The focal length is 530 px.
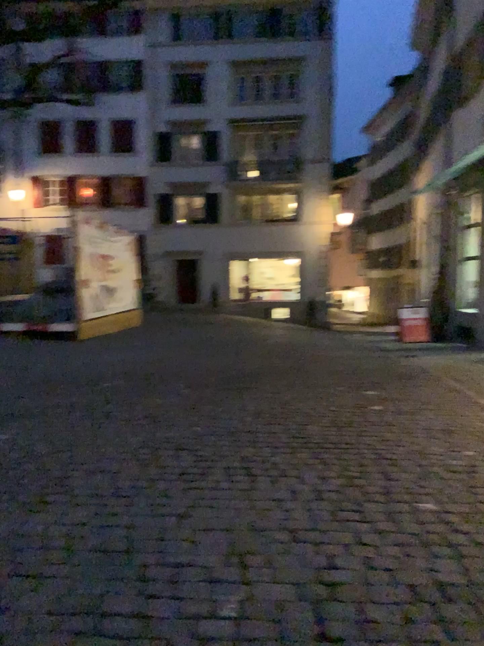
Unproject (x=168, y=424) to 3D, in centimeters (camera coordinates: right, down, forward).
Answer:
(-64, 96, 477)

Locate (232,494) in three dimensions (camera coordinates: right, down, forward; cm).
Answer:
(-6, 109, 325)

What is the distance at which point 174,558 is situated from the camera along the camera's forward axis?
251cm

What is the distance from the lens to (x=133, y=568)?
2.41m

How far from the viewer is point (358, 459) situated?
391 centimetres

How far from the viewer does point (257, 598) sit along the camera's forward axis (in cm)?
220

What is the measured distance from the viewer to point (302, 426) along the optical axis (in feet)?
15.7

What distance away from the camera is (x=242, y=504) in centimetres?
311

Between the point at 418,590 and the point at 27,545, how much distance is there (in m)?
1.81

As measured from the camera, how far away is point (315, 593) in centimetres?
224

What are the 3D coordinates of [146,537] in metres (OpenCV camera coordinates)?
(-0.48, 1.11, 2.69)

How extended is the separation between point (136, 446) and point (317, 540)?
1867 mm

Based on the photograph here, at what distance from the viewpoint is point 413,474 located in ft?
11.9

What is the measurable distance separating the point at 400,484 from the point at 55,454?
241cm

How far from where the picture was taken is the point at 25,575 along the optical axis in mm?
2332
